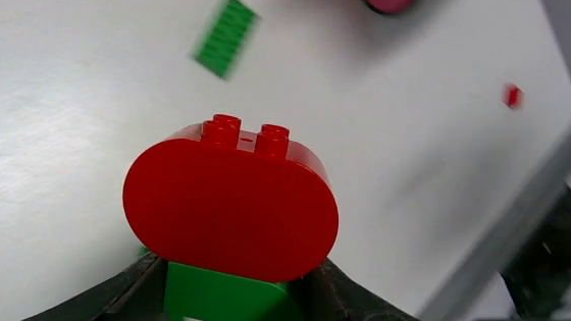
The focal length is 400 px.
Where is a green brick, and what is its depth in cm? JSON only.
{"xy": [231, 301], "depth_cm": 12.7}
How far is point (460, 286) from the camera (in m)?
0.45
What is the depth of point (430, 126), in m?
0.44
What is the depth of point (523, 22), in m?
0.54
